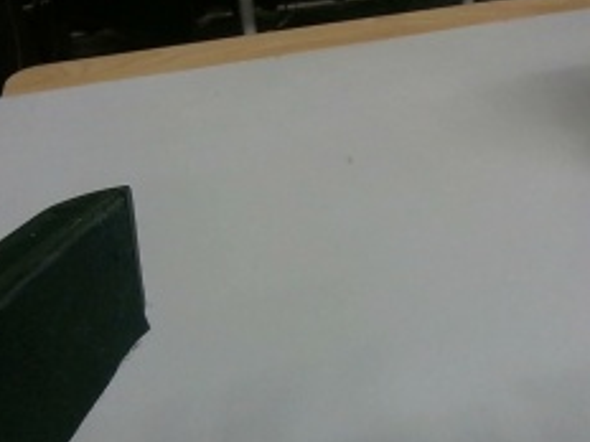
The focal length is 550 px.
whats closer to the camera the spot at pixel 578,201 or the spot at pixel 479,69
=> That's the spot at pixel 578,201.
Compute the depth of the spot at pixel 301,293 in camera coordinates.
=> Around 23.5 cm.
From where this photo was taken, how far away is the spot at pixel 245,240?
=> Close to 26.4 cm.
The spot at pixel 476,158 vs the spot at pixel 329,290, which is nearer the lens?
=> The spot at pixel 329,290 is nearer the lens.
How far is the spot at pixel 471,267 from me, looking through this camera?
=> Roughly 23.6 cm from the viewpoint.
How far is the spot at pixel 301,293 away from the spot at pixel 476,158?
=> Looks like 13.3 cm.
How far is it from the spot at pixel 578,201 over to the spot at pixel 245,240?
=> Roughly 16.6 cm in a straight line.
